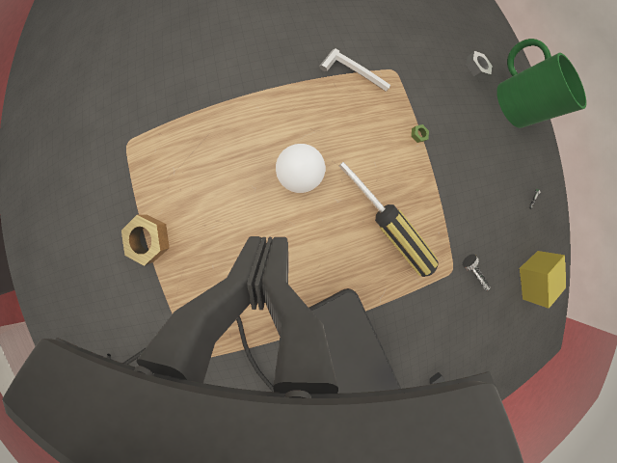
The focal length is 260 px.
Which is closer to the camera if you compare the phone near (x=354, y=345) and the ball near (x=300, y=168)?
the ball

Check: the nut near (x=135, y=242) nearer than 500 millimeters to camera? True or false?
true

what is distance of the screwdriver near (x=399, y=231) to the camera
213 millimeters

How far does the spot at (x=534, y=353) lie from the point of view of this shot?
289 millimeters

What's the z-distance of the hex key near (x=353, y=67) from the camera?
215 millimeters

how far the ball near (x=300, y=168) from the nut near (x=135, y=242)
162 millimeters

How much distance separates the camera from the spot at (x=53, y=153)?
187 millimeters

